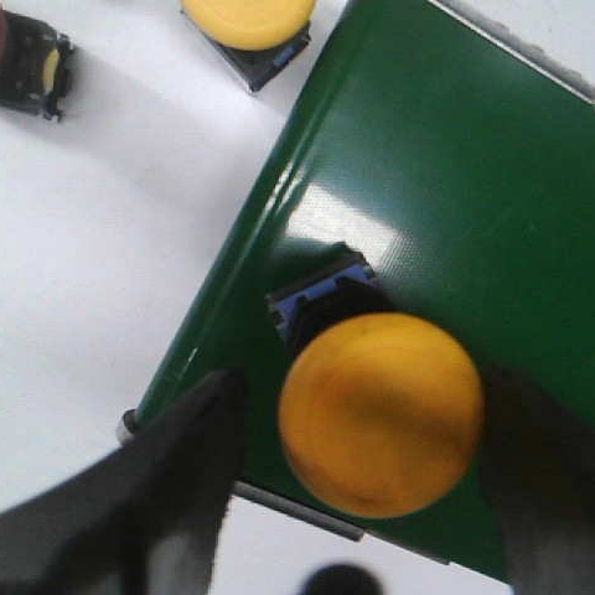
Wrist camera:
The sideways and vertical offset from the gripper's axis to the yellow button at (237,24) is 1.3 inches left and 3.0 inches up.
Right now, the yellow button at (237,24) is 4.5 inches from the gripper tips.
